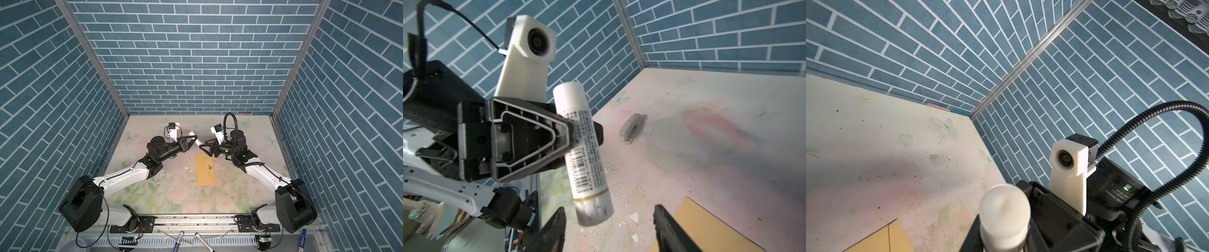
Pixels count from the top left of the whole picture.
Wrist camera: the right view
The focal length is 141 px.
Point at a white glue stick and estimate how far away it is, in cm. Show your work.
Location: (1006, 209)
Edge pixels: (979, 217), (1029, 217)
Size in the image = 1029 - 979 = 50 px
Physical size: about 2.3 cm
Distance = focal length * physical size / size in the image = 141 * 2.3 / 50 = 6.5 cm
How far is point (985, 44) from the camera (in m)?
0.519
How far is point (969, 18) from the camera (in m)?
0.419
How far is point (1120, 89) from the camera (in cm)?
55.5
